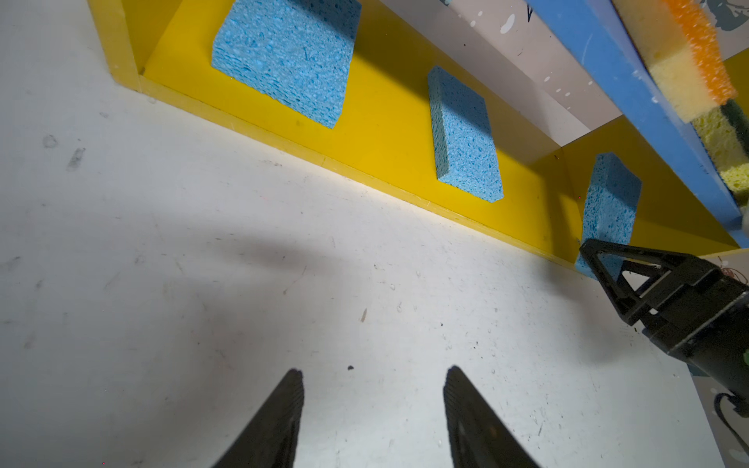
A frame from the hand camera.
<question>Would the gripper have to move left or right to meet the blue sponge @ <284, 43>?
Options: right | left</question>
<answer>left</answer>
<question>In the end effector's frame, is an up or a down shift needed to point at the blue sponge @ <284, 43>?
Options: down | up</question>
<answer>up</answer>
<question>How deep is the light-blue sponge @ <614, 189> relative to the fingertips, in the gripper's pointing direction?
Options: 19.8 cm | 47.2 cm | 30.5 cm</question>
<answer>19.8 cm</answer>
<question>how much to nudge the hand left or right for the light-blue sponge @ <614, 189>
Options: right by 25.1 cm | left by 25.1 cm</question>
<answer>right by 25.1 cm</answer>
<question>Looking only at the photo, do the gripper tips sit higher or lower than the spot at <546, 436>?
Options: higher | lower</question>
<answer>higher</answer>
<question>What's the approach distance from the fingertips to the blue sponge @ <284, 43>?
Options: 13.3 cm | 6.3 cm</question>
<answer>13.3 cm</answer>
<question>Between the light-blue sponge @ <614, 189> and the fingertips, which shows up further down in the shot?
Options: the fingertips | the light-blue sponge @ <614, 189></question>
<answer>the fingertips</answer>
